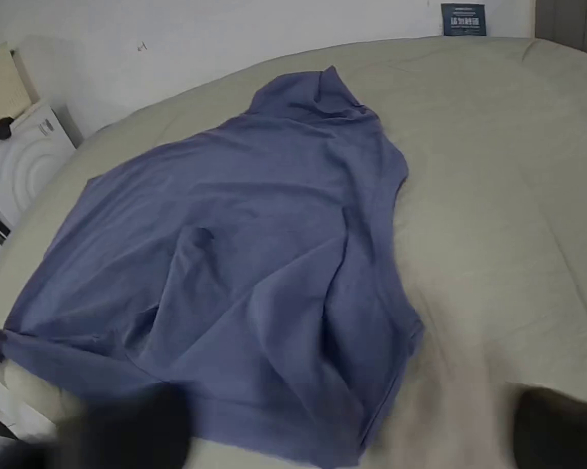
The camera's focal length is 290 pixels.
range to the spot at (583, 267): 15 centimetres
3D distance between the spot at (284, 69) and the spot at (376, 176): 63 centimetres
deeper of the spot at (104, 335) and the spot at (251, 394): The spot at (104, 335)
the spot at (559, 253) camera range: 17 centimetres
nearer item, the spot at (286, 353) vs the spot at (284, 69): The spot at (286, 353)
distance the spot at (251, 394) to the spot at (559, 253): 27 centimetres
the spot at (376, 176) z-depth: 29 centimetres
